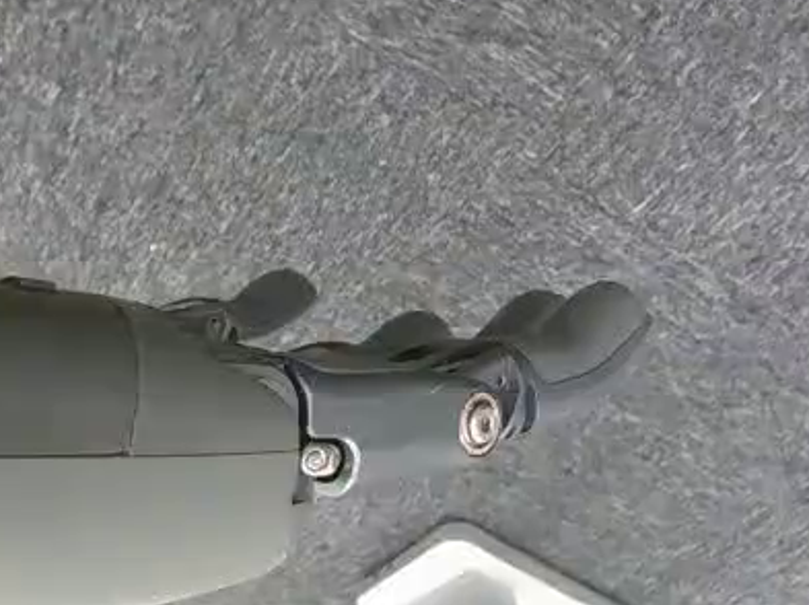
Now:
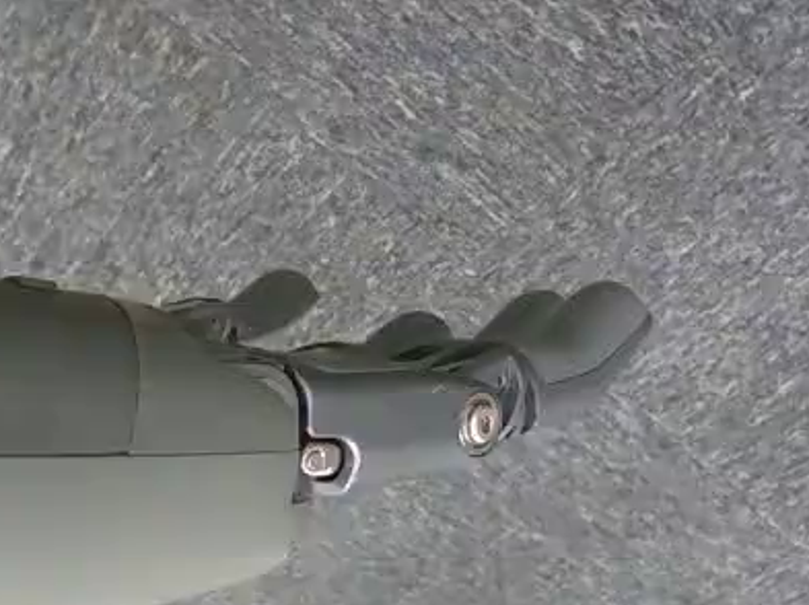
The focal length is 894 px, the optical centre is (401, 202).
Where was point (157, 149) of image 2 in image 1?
[200, 71]
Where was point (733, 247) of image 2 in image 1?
[804, 90]
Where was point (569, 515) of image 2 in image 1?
[661, 392]
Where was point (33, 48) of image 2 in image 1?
out of view
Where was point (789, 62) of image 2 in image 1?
out of view
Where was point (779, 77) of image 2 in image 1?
out of view
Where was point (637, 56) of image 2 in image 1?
out of view
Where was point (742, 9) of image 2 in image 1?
out of view
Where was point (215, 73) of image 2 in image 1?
out of view
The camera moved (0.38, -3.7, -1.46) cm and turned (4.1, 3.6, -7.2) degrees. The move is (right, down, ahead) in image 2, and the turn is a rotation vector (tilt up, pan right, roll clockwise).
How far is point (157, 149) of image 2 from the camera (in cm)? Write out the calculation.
Match in image 1: (200, 71)
Lens distortion: small
Without the rotation = (200, 71) rotated by (-4.1, -3.6, 7.2) degrees = (157, 106)
Parallax in y = 106 - 149 = -43 px
Pixels from centre = 106 - 202 = -96 px
Depth = (focal length * move down - pixels from centre * move ahead) / parallax = (894 * (-3.7) - (-96) * (-1.46)) / (-43) = (-3307.8 - 140.16) / (-43) = -3447.96 / (-43) = 80.2 cm
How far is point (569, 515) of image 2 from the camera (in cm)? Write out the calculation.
Match in image 1: (661, 392)
Lens distortion: small
Without the rotation = (661, 392) rotated by (-4.1, -3.6, 7.2) degrees = (576, 484)
Parallax in y = 484 - 515 = -31 px
Pixels from centre = 484 - 202 = 282 px
Depth = (focal length * move down - pixels from centre * move ahead) / parallax = (894 * (-3.7) - 282 * (-1.46)) / (-31) = (-3307.8 - (-411.72)) / (-31) = -2896.08 / (-31) = 93.4 cm
